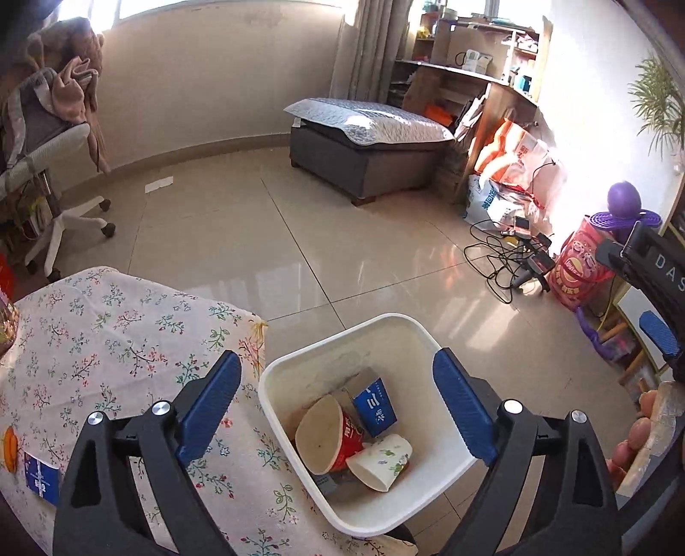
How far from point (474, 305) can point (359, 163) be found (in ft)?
2.15

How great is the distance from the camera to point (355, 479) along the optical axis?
1.171ft

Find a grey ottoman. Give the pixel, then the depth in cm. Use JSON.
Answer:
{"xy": [364, 151], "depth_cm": 89.0}

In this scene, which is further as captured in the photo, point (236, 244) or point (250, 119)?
point (250, 119)

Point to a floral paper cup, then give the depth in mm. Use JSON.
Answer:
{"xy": [381, 462], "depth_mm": 328}

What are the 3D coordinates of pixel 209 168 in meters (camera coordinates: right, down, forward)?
(-0.710, -0.634, 1.239)

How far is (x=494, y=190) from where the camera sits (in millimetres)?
962

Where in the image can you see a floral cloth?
(107, 334)

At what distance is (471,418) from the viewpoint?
7.2 cm

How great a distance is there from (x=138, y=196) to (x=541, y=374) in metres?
1.82

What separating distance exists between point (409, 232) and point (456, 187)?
1.533 feet

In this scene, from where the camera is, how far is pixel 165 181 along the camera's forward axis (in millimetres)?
1115

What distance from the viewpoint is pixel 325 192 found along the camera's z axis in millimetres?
1121

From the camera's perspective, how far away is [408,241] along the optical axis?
0.93 meters

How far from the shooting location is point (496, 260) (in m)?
0.93

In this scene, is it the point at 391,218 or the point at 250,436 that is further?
the point at 391,218

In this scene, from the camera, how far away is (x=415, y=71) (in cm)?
115.1

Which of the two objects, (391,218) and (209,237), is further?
(391,218)

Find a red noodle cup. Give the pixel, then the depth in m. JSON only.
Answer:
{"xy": [330, 436], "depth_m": 0.348}

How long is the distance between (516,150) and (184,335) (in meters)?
1.30

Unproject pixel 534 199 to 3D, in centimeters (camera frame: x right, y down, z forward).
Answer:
(90.0, -38.3, 91.3)

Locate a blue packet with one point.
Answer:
[41, 477]

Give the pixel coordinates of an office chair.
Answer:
(43, 171)
